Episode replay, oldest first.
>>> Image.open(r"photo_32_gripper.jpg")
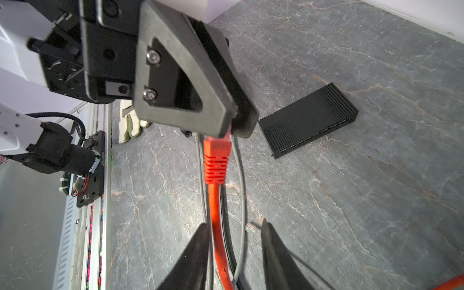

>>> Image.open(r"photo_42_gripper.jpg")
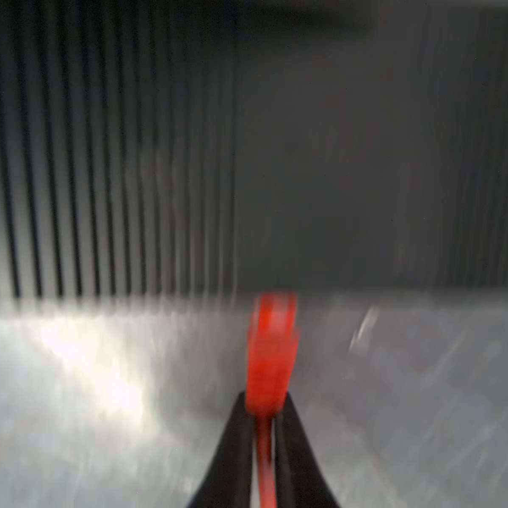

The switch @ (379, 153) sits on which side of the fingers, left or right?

right

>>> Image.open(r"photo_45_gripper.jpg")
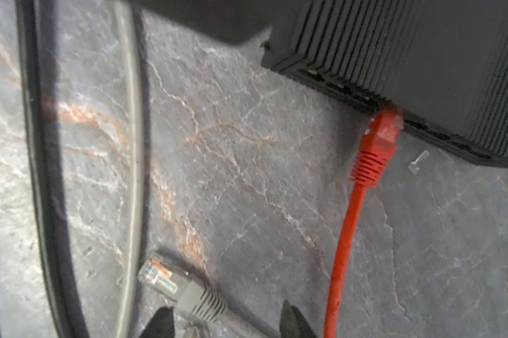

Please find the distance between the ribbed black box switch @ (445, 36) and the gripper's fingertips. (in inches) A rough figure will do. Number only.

5

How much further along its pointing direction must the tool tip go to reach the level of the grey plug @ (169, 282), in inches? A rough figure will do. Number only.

1

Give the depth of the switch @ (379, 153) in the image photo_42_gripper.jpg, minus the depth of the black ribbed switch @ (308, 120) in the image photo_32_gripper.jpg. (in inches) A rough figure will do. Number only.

-7

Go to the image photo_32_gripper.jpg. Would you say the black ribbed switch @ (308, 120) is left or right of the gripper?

right

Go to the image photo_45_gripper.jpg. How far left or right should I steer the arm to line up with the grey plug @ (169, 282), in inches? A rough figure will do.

left: 1

